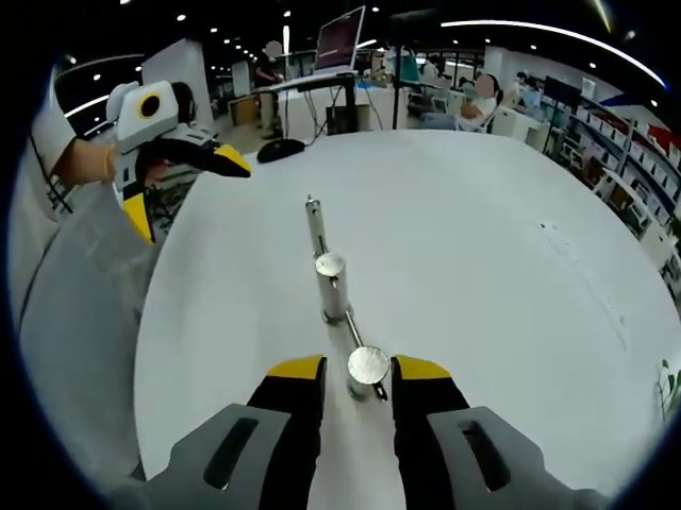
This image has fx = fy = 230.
| distance from camera to point 447,192 | 324 millimeters |
| range to point 384,370 | 96 millimeters |
| point 386,317 distance to camera | 185 millimeters |
